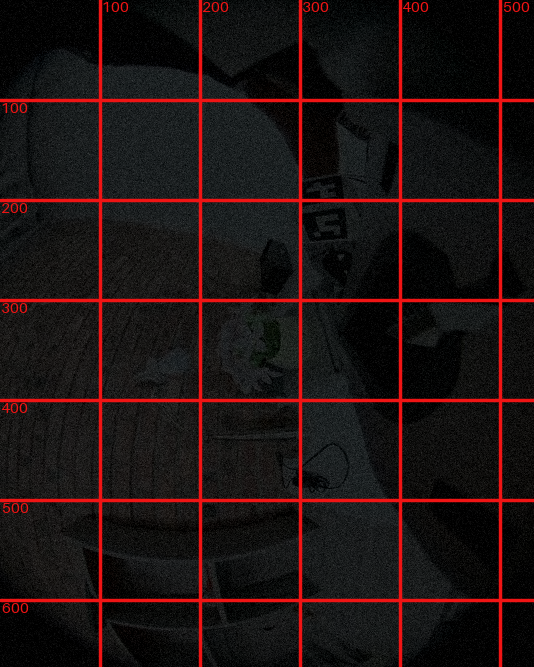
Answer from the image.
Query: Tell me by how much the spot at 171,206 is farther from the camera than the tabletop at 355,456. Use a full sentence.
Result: Relative to the tabletop at 355,456, the spot at 171,206 is further back by 49.8 centimetres.
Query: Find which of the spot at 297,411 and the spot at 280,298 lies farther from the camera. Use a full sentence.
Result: Of the spot at 297,411 and the spot at 280,298, the one farther from the camera is the spot at 280,298.
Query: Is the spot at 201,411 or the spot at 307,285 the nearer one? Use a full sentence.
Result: Between the spot at 201,411 and the spot at 307,285, the lens is nearest to the spot at 201,411.
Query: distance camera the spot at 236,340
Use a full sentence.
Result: From the viewpoint of this photo, the spot at 236,340 is 29.1 centimetres away.
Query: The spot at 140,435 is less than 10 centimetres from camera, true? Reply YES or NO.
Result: NO.
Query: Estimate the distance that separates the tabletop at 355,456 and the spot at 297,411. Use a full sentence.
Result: A string stretched from the tabletop at 355,456 to the spot at 297,411 would measure 19.4 centimetres.
